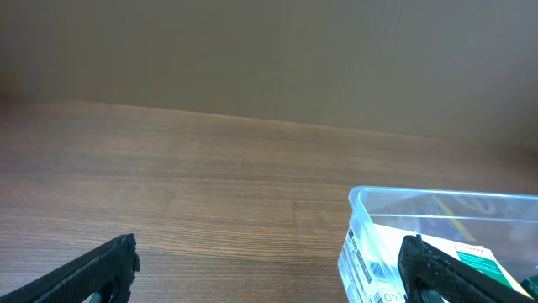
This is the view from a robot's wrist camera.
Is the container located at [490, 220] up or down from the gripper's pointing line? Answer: Down
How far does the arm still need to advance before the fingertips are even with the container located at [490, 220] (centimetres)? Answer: 16.7 centimetres
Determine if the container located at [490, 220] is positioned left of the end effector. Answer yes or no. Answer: No
